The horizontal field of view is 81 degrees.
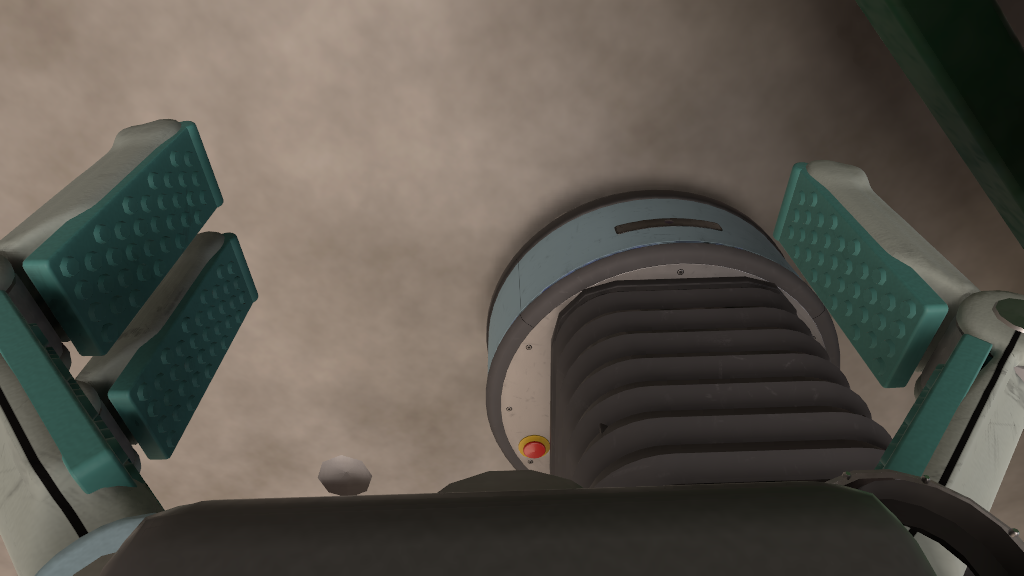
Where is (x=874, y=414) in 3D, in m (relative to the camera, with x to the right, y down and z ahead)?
(0.728, 0.254, 1.204)

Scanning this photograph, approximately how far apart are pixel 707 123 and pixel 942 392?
2.903 feet

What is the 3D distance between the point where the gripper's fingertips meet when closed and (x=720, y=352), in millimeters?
558

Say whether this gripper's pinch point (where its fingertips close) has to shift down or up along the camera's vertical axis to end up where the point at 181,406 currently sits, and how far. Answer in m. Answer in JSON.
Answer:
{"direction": "down", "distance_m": 0.040}

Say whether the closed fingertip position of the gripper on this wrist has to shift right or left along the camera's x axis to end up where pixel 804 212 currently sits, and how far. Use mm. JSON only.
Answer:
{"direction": "right", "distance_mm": 60}

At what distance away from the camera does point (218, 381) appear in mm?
1132

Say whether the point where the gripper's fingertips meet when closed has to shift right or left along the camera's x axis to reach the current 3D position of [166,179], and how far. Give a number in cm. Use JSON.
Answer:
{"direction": "left", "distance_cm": 6.1}

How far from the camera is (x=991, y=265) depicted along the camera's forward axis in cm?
102.5

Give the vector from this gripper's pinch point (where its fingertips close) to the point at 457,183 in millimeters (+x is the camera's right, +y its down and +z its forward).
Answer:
(-84, -145, 800)

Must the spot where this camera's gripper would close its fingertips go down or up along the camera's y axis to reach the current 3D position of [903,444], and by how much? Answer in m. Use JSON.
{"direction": "down", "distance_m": 0.036}

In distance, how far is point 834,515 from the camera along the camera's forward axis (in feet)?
0.07

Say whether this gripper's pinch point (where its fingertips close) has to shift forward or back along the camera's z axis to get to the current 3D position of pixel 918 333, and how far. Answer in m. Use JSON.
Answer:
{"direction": "back", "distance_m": 0.040}

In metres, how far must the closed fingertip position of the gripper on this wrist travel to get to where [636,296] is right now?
0.61

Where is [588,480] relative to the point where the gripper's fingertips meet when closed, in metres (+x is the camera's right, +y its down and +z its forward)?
(0.072, 0.197, 0.426)

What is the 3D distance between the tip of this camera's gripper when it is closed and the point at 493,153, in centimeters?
79.9

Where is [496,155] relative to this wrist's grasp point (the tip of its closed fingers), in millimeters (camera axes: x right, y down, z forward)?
(-22, -183, 778)

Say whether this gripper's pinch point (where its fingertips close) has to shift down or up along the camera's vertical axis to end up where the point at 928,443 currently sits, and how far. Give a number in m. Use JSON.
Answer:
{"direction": "down", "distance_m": 0.036}

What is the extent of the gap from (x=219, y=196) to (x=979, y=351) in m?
0.14

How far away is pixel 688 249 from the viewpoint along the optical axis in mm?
729

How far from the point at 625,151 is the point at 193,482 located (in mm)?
1115
